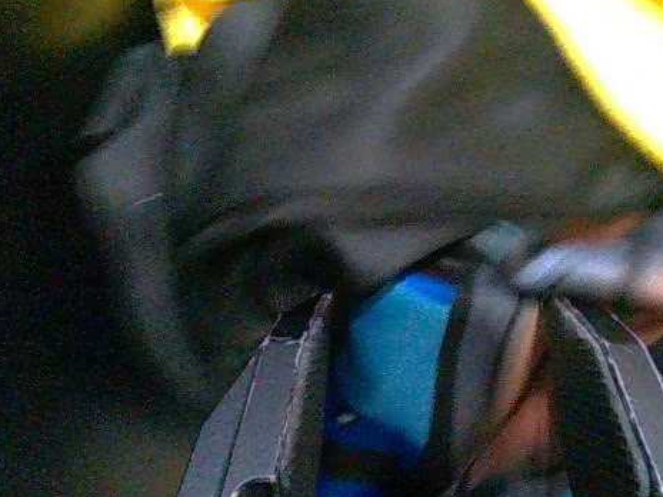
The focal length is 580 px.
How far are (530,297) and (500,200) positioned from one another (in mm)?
18

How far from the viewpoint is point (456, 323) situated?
10.3 cm

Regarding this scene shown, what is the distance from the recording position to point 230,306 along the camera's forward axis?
0.124m

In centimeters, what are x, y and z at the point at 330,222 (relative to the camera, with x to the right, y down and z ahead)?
(0.0, -0.5, 10.5)

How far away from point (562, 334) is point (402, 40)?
0.206 ft

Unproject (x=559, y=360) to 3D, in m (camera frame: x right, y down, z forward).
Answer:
(0.039, 0.019, 0.098)

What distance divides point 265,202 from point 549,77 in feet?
0.191

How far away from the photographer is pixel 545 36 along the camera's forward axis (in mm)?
109

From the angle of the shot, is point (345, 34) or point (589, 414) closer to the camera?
point (589, 414)

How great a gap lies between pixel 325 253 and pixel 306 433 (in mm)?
36

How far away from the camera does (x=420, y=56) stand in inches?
4.31

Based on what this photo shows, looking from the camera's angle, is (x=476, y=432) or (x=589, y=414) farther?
(x=476, y=432)

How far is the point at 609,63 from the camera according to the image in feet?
0.330

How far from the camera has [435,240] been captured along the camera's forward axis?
10.5cm

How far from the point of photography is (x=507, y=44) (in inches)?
4.26

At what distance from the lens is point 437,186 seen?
105 millimetres

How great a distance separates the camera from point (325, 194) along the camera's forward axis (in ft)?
0.348

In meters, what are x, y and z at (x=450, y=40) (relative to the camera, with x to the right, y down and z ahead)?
(0.023, -0.040, 0.109)

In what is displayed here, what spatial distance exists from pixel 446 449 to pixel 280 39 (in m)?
0.091

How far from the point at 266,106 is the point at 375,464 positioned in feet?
0.254
